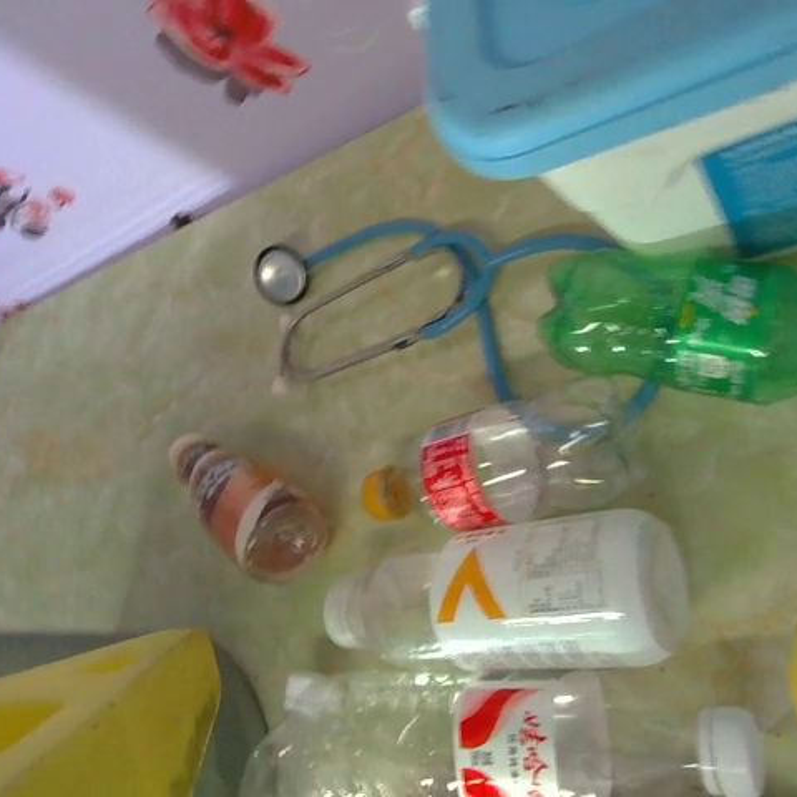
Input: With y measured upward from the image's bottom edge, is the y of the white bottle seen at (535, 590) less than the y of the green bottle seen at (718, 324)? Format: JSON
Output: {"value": "yes"}
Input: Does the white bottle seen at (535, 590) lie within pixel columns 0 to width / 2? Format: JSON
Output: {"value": "no"}
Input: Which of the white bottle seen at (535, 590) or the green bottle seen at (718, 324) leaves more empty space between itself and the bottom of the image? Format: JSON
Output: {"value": "the green bottle"}
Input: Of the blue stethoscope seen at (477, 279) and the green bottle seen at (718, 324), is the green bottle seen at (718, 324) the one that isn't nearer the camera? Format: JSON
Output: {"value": "no"}
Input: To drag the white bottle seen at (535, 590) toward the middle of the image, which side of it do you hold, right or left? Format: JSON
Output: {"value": "left"}
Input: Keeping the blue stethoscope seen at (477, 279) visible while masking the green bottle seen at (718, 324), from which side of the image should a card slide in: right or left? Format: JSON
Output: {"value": "right"}
